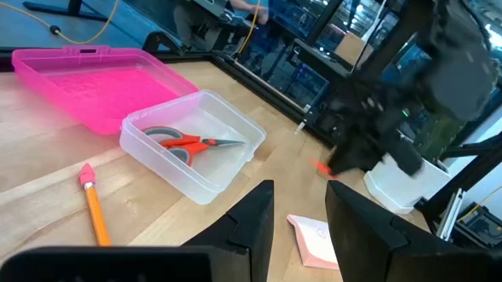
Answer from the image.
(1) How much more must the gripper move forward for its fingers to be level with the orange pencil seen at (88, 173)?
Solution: About 0.145 m.
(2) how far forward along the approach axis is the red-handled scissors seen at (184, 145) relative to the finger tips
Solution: About 0.255 m.
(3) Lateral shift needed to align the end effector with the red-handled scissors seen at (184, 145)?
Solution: Left by 0.134 m.
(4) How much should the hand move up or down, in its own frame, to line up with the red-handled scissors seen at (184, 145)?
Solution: Down by 0.069 m.
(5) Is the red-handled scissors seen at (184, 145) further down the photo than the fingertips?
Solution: No.
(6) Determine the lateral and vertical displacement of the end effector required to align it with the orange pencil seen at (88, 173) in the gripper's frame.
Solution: Left by 0.193 m, down by 0.059 m.
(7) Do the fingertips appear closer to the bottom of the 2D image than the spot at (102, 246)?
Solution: No.
